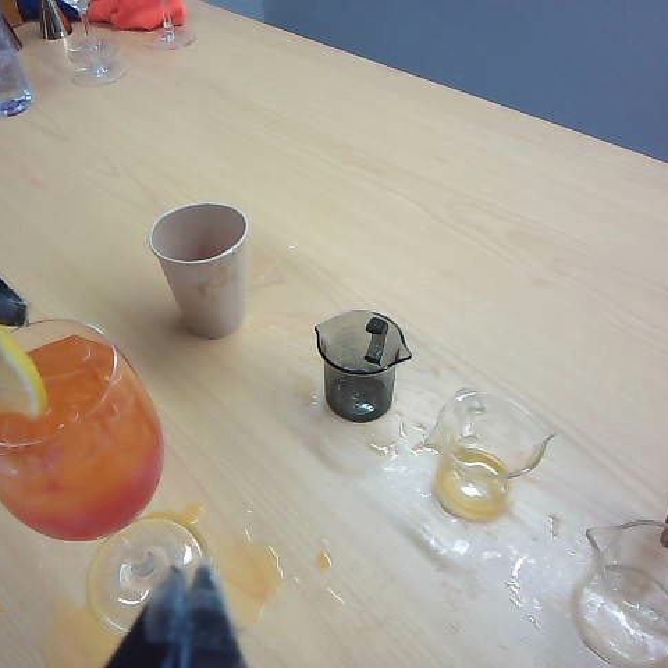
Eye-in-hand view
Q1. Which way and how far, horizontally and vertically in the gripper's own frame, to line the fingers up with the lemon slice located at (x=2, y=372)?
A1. left: 8.8 centimeters; down: 5.7 centimeters

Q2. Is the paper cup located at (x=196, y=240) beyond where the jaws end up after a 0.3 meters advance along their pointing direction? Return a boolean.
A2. true

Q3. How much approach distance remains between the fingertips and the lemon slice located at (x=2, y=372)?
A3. 13.3 centimeters

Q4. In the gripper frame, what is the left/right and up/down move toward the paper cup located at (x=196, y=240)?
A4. left: 4.3 centimeters; down: 12.3 centimeters

